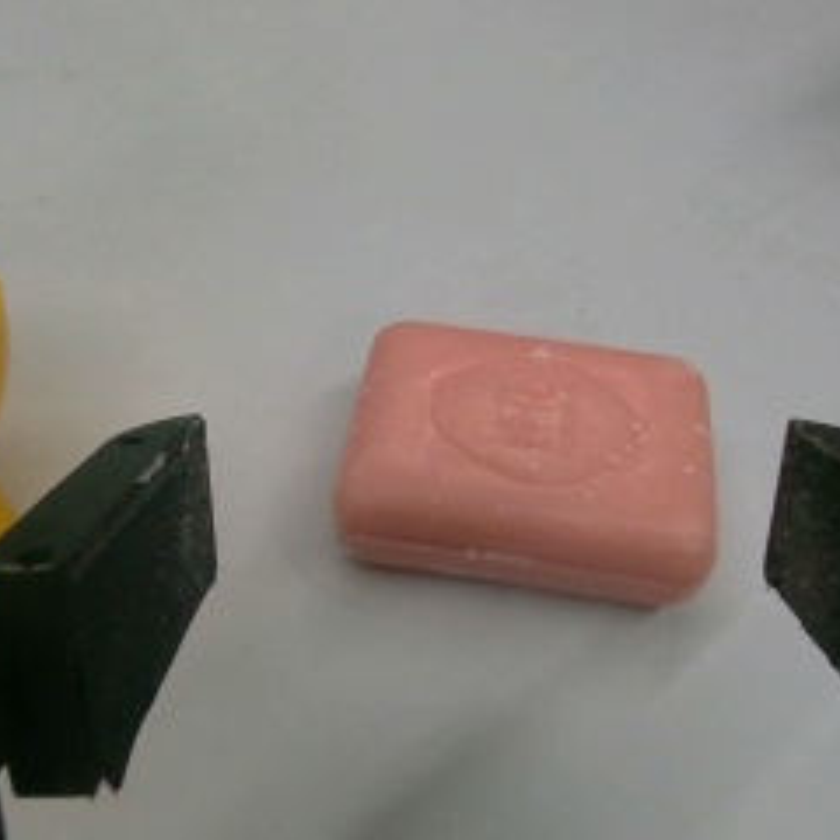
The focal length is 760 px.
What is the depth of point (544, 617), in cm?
16.3
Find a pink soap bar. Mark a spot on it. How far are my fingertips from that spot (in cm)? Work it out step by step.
Where the fingertips would meet: at (481, 470), depth ≈ 11.4 cm
Pink soap bar: at (526, 477), depth ≈ 15.0 cm
Ahead = object depth - fingertip depth = 15.0 - 11.4 = 3.6 cm
Right of the fingertips ≈ 1.2 cm
Down from the fingertips ≈ 0.4 cm
Total distance = √(ahead² + right² + down²) = √(3.6² + 1.2² + 0.4²) = 3.8 cm
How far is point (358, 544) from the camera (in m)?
0.15
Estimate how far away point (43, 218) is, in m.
0.23
